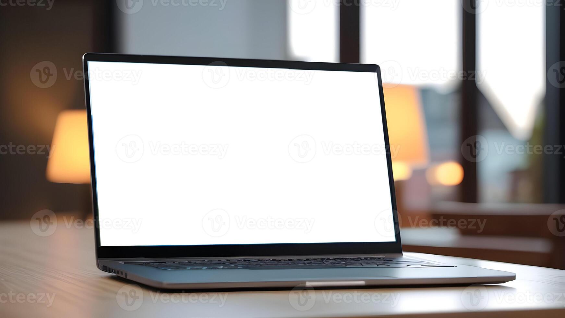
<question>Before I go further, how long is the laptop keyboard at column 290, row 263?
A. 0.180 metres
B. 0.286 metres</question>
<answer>B. 0.286 metres</answer>
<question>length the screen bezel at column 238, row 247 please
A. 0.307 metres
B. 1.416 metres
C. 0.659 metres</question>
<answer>A. 0.307 metres</answer>
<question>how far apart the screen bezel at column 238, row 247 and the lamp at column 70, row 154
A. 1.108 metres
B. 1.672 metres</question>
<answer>B. 1.672 metres</answer>
